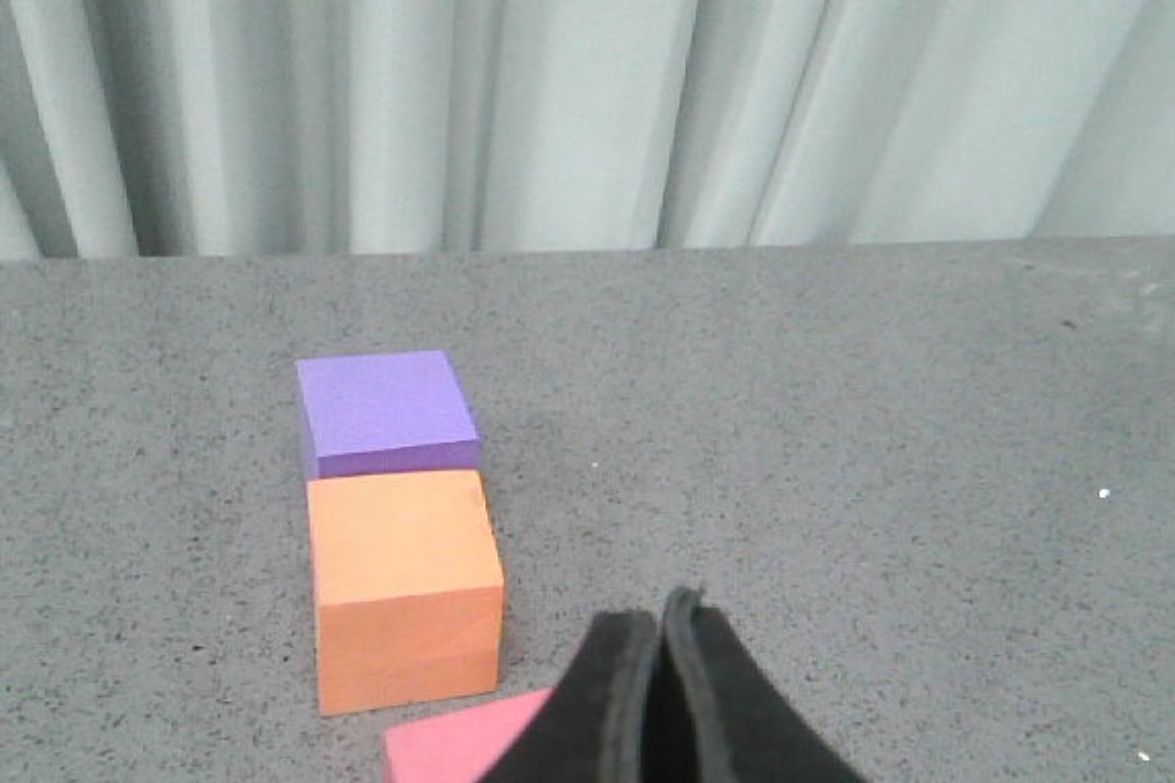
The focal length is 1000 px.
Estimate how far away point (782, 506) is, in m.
0.481
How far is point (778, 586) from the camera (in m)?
0.441
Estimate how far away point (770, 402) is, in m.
0.545
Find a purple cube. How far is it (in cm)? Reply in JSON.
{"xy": [378, 412], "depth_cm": 39.1}
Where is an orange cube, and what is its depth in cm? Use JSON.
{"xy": [404, 555], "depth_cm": 33.7}
